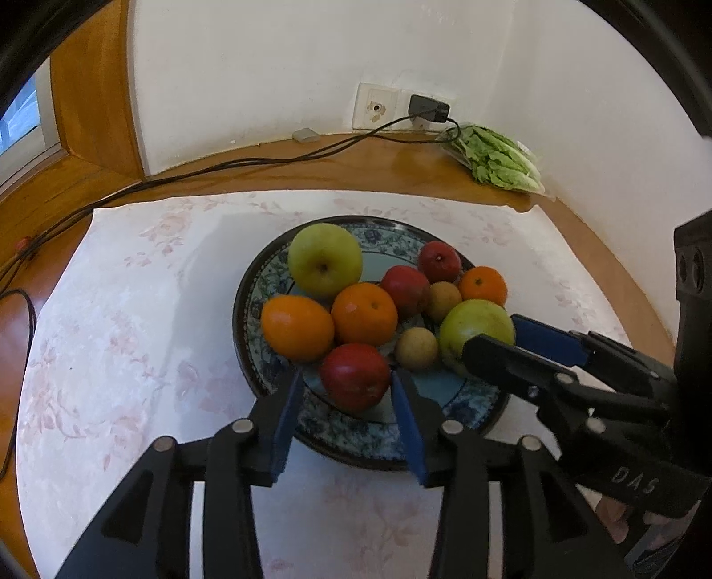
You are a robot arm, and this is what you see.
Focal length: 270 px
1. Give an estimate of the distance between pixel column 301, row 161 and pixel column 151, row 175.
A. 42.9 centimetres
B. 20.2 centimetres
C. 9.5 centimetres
B.
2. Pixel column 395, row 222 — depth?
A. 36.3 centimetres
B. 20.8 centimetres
B.
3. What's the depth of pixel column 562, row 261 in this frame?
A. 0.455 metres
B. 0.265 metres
B.
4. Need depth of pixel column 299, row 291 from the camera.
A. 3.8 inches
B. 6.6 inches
B.
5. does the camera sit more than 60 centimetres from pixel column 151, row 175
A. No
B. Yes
A.
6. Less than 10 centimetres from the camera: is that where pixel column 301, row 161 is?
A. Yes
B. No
B.
